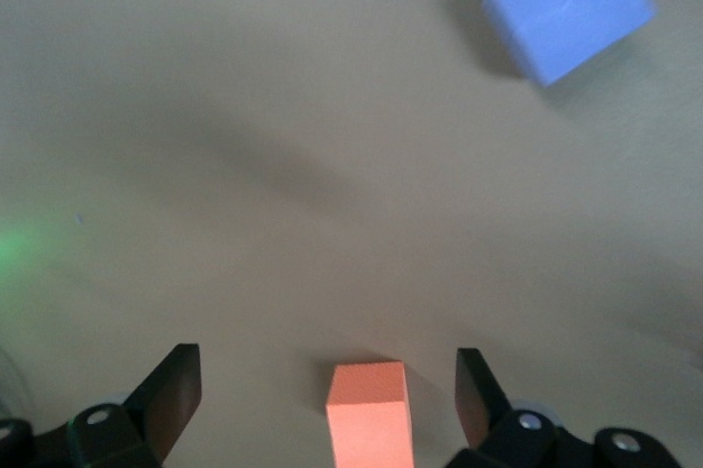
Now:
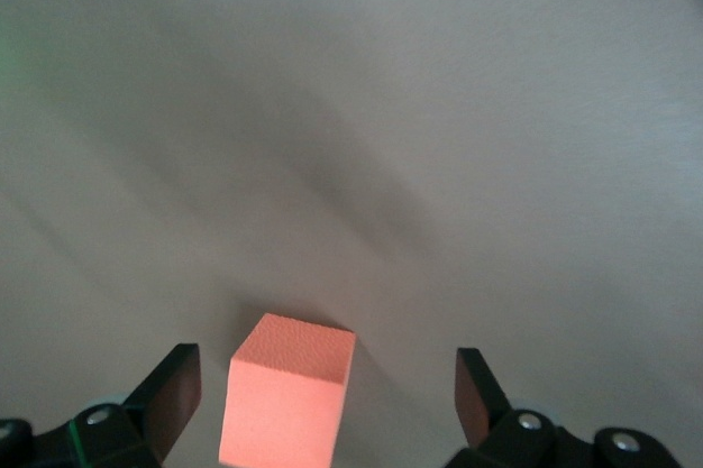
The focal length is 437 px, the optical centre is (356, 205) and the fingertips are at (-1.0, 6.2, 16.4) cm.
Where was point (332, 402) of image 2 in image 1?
[400, 414]
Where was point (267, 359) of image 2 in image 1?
[349, 399]
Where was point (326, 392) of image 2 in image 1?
[394, 411]
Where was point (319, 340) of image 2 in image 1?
[379, 374]
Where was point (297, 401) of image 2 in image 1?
[377, 421]
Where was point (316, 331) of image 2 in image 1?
[374, 368]
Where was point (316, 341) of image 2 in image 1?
[377, 375]
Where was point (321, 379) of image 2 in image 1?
[389, 402]
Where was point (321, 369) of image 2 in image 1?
[386, 395]
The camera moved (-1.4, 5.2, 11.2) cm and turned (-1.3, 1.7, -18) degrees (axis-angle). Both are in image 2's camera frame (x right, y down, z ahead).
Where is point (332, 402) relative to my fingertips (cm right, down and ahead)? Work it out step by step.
Match in image 1: (400, 414)
Lens distortion: small, but the parallax is too slight for a reliable depth
Estimated depth ≈ 21.1 cm
Right of the camera = (x - centre x) * depth / focal length = (332 - 356) * 21.1 / 437 = -1.2 cm
Down from the camera = (y - centre y) * depth / focal length = (402 - 205) * 21.1 / 437 = 9.5 cm
From the fingertips = (right, down, depth) - fingertips = (-1.2, 9.5, 21.1) - (-1.0, 6.2, 16.4) = (-0.2, 3.3, 4.7) cm
Between the fingers? no
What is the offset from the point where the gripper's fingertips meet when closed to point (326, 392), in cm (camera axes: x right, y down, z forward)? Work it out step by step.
Match in image 1: (394, 411)
Lens distortion: small
Without the rotation = (394, 411) rotated by (1.3, -1.7, 18) degrees = (318, 399)
Shift in x = 318 - 326 = -8 px, too small to triangulate
Estimated depth ≈ 21.1 cm
Right of the camera = (x - centre x) * depth / focal length = (326 - 356) * 21.1 / 437 = -1.4 cm
Down from the camera = (y - centre y) * depth / focal length = (392 - 205) * 21.1 / 437 = 9.0 cm
From the fingertips = (right, down, depth) - fingertips = (-1.4, 9.0, 21.1) - (-1.0, 6.2, 16.4) = (-0.4, 2.8, 4.7) cm
Between the fingers? no
